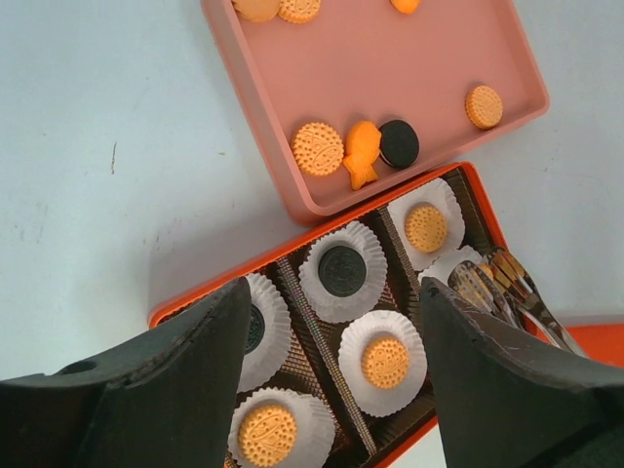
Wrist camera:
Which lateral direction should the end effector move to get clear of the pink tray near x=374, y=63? left
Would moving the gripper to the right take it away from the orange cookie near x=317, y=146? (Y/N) Y.
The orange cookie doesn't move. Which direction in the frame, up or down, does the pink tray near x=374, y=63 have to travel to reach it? down
